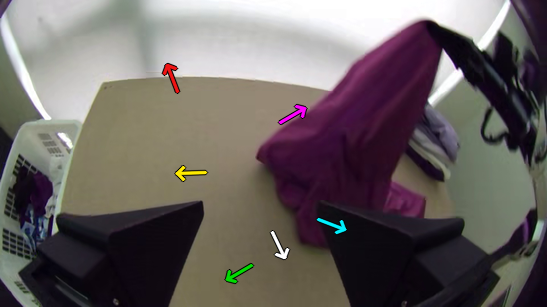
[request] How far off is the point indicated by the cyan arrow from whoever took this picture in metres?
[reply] By my estimate, the point indicated by the cyan arrow is 0.080 m from the camera.
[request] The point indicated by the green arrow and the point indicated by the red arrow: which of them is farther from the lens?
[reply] For the point indicated by the green arrow versus the point indicated by the red arrow, the deeper object is the point indicated by the red arrow.
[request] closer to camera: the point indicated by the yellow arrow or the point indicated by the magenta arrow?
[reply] Between the point indicated by the magenta arrow and the point indicated by the yellow arrow, the nearer to the camera turns out to be the point indicated by the yellow arrow.
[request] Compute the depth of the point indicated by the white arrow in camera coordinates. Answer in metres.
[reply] The z-distance from the camera to the point indicated by the white arrow is 0.315 m.
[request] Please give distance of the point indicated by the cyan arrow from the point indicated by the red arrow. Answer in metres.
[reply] The direct distance between the point indicated by the cyan arrow and the point indicated by the red arrow works out to 0.573 m.
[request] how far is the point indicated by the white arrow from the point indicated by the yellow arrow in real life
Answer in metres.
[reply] The 3D distance between the point indicated by the yellow arrow and the point indicated by the white arrow comes to 0.247 m.
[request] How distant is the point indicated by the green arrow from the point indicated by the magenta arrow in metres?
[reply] The 3D distance between the point indicated by the magenta arrow and the point indicated by the green arrow comes to 0.432 m.
